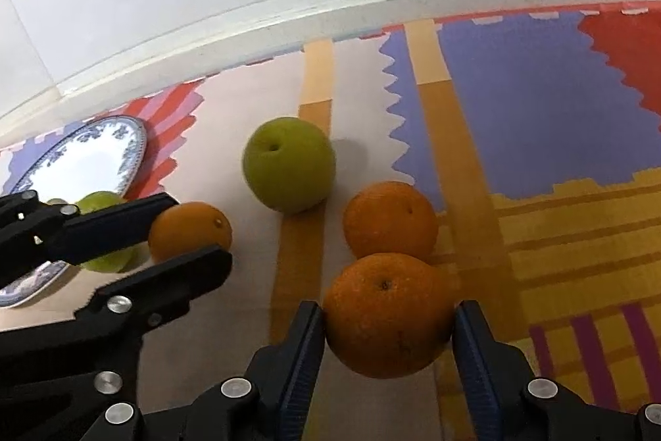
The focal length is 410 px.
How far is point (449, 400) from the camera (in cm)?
14.0
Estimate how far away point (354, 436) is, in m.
0.14
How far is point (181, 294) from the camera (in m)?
0.12
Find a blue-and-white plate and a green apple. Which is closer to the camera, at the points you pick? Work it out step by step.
Blue-and-white plate: pixel (102, 155), depth ≈ 30.1 cm
Green apple: pixel (289, 158), depth ≈ 18.9 cm
Compare the depths: 18.9 < 30.1
Answer: green apple
